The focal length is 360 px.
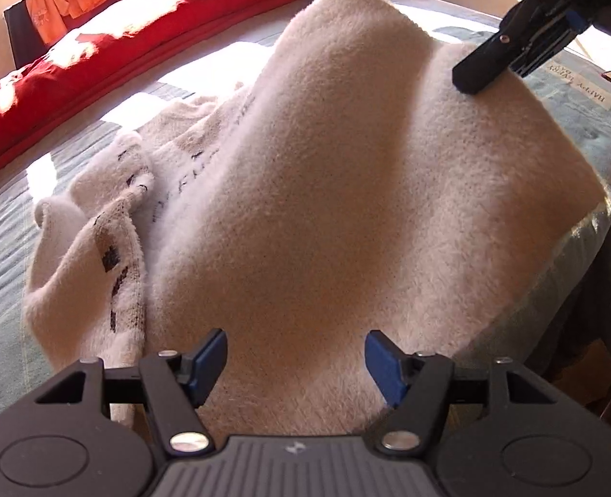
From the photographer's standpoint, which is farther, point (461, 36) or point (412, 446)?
point (461, 36)

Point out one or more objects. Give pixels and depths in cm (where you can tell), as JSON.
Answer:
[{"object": "loose sleeve", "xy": [106, 235], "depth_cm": 25.2}, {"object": "cream fuzzy sweater", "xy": [323, 177]}]

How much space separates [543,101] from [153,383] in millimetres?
558

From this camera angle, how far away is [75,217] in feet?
1.007

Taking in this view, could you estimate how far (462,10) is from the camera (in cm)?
68.4

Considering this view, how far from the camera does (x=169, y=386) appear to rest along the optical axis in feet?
0.259

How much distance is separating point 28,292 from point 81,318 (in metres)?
0.088

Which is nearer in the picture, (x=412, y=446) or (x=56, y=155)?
(x=412, y=446)

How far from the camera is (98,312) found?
0.767 feet

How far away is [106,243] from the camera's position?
25.0 cm

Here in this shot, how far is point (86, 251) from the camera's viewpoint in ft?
0.811

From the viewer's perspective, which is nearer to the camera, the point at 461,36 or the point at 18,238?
the point at 18,238

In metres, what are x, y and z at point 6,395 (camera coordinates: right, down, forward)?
(-0.304, 0.150, 0.248)

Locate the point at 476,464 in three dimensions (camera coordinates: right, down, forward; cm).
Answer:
(3.1, 3.9, 5.1)

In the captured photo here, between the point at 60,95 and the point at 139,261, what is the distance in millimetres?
650

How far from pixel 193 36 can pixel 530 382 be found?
0.890 metres

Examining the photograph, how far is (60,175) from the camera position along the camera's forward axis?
19.24 inches

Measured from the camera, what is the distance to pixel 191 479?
4.9 cm
